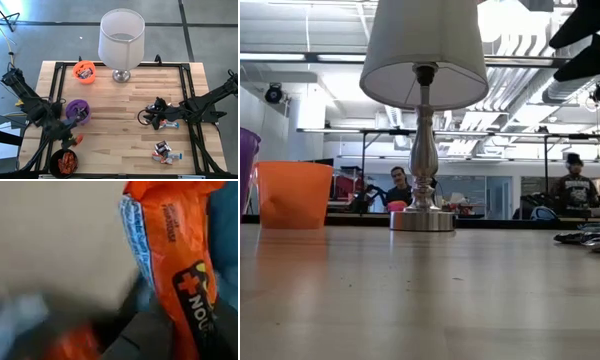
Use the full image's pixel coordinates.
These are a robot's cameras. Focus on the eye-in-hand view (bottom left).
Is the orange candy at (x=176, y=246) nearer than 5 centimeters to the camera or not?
No
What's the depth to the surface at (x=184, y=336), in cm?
8.2 centimeters
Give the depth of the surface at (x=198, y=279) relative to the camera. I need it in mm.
80 millimeters
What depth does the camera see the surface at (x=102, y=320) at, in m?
0.348 meters
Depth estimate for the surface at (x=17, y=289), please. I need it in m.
0.293 meters
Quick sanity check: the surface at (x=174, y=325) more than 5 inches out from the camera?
No
